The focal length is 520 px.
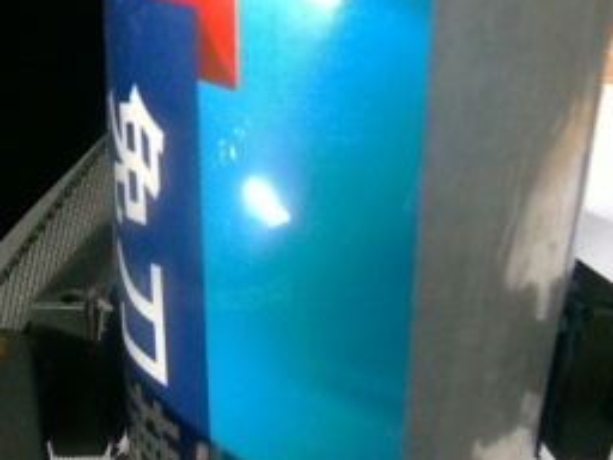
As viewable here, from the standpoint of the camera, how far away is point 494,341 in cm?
6.3

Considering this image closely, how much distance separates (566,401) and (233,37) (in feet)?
0.232

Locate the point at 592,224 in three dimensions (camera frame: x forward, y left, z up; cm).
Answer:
(31.3, -16.3, 0.4)

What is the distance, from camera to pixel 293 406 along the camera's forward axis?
59 mm

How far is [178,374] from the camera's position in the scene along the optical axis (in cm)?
6.3

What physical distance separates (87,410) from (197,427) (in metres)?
0.022

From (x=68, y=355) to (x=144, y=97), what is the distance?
40mm

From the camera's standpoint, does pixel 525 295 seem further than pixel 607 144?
No

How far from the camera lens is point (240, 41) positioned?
0.049m

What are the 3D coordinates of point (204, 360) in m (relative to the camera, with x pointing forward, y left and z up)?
(0.060, 0.012, -0.015)

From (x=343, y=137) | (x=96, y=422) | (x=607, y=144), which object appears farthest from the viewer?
(x=607, y=144)

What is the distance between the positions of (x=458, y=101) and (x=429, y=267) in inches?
0.66

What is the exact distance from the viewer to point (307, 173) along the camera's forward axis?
0.051m

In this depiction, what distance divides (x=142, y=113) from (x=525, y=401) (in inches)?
2.40

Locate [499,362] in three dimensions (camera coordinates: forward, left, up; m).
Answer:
(0.064, -0.023, -0.016)

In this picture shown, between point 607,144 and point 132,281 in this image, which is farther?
point 607,144

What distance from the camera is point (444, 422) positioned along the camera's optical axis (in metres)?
0.062

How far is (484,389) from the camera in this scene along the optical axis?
0.064 meters

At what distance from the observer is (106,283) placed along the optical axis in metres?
0.076

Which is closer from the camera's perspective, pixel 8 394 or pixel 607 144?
pixel 8 394

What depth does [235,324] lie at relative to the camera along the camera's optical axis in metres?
0.058

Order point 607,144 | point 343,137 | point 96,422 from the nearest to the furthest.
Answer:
point 343,137 < point 96,422 < point 607,144
